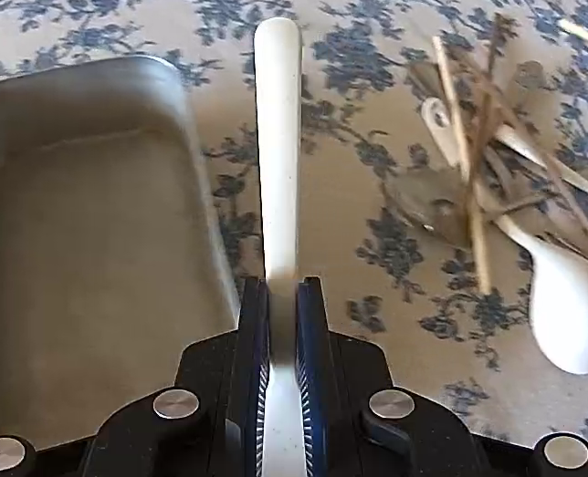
Question: Estimate how far the surface at (155, 423) lies from the surface at (576, 57) in the physical scene. In m, please.
Answer: 0.400

Question: Report the point-to-point distance between the surface at (131, 321) and the surface at (217, 36). In m, please.
Answer: 0.200

Question: Length of the straight line joining the surface at (504, 400) and the surface at (399, 263)? In m, please.
Answer: 0.084

Question: Need depth of the surface at (131, 321) from the camera. In m, please.
Answer: 0.243

